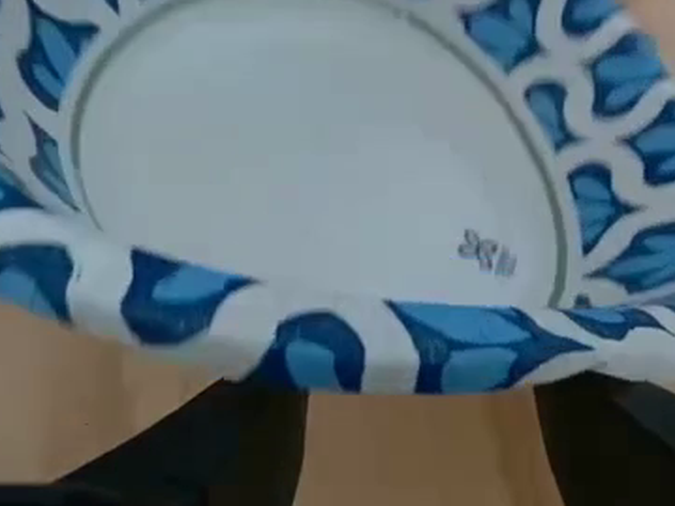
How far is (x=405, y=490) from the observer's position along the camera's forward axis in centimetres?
17.1

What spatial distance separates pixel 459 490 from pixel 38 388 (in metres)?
0.134

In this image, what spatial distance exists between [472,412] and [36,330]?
14.7 centimetres

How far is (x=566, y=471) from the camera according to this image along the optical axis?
0.298 feet

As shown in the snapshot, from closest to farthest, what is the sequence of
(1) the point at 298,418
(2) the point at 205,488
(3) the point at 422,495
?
1. (2) the point at 205,488
2. (1) the point at 298,418
3. (3) the point at 422,495

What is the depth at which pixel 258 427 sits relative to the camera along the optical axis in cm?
7.4

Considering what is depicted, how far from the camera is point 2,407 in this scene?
7.64 inches

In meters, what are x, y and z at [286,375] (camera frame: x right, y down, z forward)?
(-0.005, 0.013, 0.067)

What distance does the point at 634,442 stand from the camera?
72mm

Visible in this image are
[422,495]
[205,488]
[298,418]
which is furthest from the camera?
[422,495]

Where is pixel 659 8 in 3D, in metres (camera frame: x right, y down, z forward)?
(0.170, -0.129, 0.314)

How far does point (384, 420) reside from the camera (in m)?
0.184

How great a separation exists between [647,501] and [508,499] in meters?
0.107

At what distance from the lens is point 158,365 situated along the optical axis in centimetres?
20.0

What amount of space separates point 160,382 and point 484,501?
0.343 feet

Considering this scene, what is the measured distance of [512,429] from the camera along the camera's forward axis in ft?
0.590

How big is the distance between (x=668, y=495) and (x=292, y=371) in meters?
0.044

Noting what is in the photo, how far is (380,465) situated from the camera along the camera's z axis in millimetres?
176

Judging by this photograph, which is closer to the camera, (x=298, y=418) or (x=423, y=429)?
(x=298, y=418)

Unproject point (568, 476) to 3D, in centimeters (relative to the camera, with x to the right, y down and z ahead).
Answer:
(3.5, 3.4, 9.0)

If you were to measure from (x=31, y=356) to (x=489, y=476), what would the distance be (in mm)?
150

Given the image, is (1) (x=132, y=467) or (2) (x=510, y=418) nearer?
(1) (x=132, y=467)
